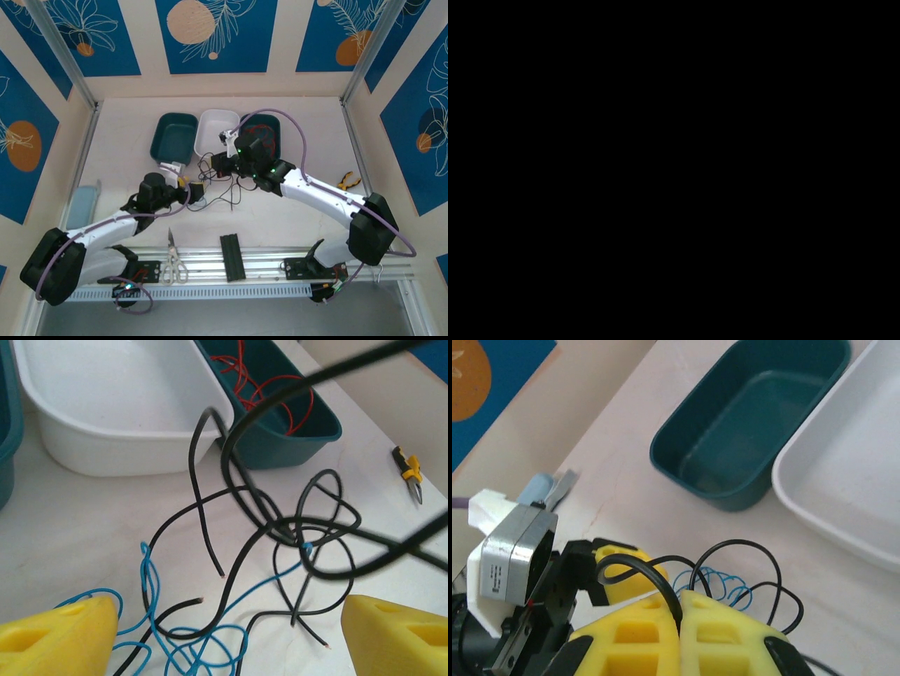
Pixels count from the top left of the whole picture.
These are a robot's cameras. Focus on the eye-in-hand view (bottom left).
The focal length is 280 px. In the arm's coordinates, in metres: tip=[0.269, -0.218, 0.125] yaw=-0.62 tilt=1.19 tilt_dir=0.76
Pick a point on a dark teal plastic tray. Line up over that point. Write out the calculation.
Dark teal plastic tray: pixel (311, 431)
Where the gripper would land: (152, 666)
Offset right in the image ~ 0.161 m
Offset up in the image ~ 0.289 m
Image right, in the arm's axes = (cos(yaw), sin(yaw)) = (cos(-0.62), sin(-0.62)) = (0.814, -0.581)
Image up, in the arm's axes = (-sin(yaw), cos(yaw)) = (0.581, 0.814)
Move = offset right * image right + offset up * image up = 0.161 * (0.814, -0.581) + 0.289 * (0.581, 0.814) = (0.299, 0.142) m
New position = tip + move = (0.269, -0.218) + (0.299, 0.142) = (0.568, -0.076) m
Length of the move = sqrt(0.299**2 + 0.142**2) = 0.331 m
Already lined up (within 0.02 m)? 0.331 >= 0.02, so no
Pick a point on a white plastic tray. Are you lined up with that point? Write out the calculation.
White plastic tray: pixel (112, 445)
Where the gripper would land: (152, 666)
Offset right in the image ~ -0.062 m
Offset up in the image ~ 0.121 m
Image right, in the arm's axes = (cos(yaw), sin(yaw)) = (cos(-0.62), sin(-0.62)) = (0.814, -0.581)
Image up, in the arm's axes = (-sin(yaw), cos(yaw)) = (0.581, 0.814)
Move = offset right * image right + offset up * image up = -0.062 * (0.814, -0.581) + 0.121 * (0.581, 0.814) = (0.020, 0.135) m
New position = tip + move = (0.269, -0.218) + (0.020, 0.135) = (0.289, -0.083) m
Length of the move = sqrt(0.020**2 + 0.135**2) = 0.136 m
Lined up (within 0.02 m)? 0.136 >= 0.02, so no
